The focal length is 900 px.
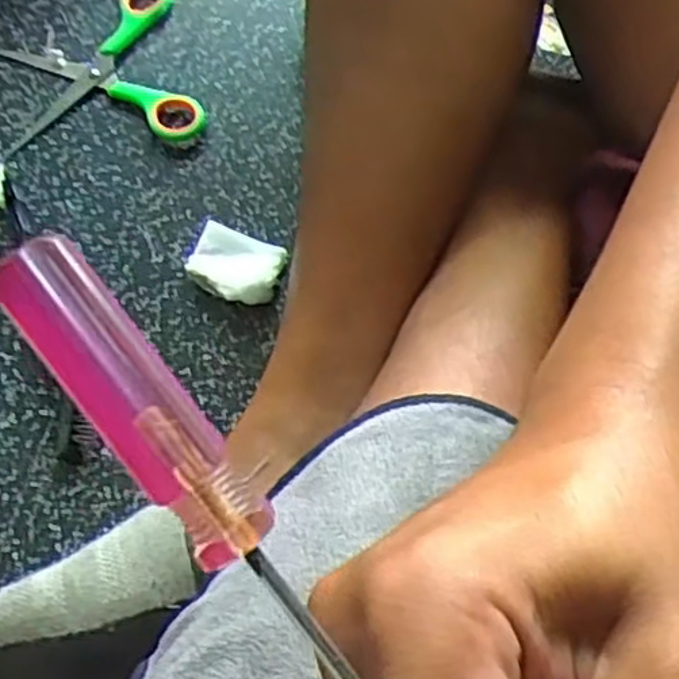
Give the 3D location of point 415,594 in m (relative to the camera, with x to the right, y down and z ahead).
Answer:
(0.013, 0.045, 0.158)

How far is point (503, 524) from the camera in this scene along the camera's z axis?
17.0 cm

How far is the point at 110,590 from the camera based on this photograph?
0.406 metres

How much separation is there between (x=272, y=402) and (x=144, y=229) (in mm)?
159

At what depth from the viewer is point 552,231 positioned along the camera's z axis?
0.451 meters

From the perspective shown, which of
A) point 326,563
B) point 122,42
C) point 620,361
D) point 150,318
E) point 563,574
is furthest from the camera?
point 122,42

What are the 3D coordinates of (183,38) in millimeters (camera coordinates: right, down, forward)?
(-101, -195, 577)

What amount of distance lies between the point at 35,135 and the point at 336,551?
38.0 centimetres

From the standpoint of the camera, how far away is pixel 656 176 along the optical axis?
266 mm

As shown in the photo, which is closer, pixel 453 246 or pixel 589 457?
pixel 589 457

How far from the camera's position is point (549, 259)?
0.441 meters

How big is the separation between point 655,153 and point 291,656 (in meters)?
0.186

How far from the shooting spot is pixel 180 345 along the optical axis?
514 millimetres

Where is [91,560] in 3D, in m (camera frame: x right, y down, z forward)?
(-0.114, 0.101, 0.414)

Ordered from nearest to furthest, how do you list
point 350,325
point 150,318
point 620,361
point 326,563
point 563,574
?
point 563,574
point 620,361
point 326,563
point 350,325
point 150,318

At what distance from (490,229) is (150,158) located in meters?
0.221

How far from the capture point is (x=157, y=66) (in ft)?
1.869

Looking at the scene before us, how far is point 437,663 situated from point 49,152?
0.474m

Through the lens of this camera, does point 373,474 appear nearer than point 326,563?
No

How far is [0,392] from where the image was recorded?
506mm

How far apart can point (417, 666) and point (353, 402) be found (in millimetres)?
294

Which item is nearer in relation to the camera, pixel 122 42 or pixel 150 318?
pixel 150 318

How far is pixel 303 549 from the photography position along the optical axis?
0.290 m
